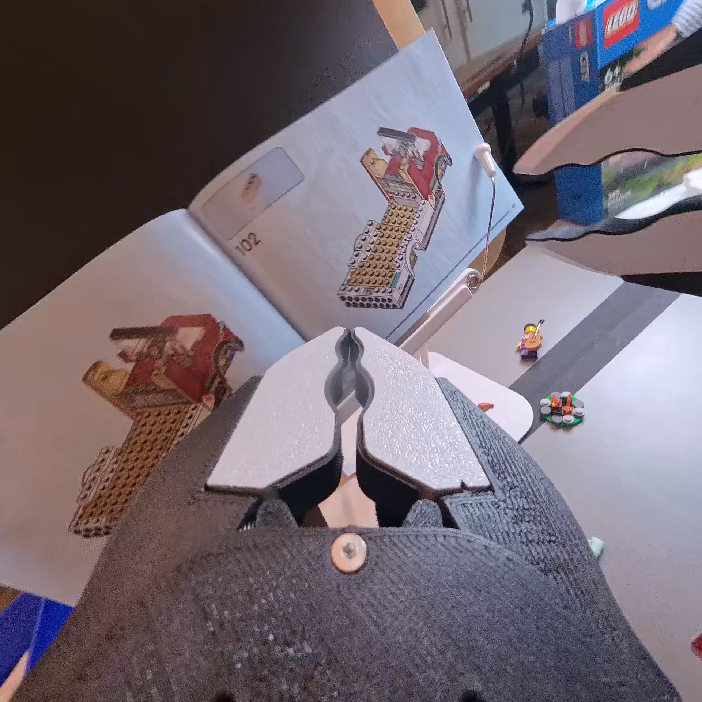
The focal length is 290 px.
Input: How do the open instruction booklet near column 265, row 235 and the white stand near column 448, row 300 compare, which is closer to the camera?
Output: open instruction booklet
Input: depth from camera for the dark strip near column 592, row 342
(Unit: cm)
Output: 29.5
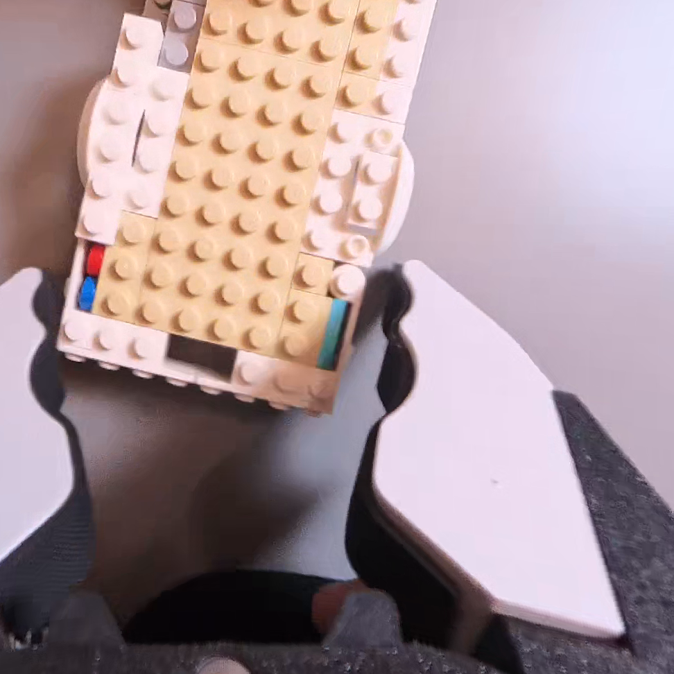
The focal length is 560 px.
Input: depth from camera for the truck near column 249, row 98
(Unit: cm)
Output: 11.7
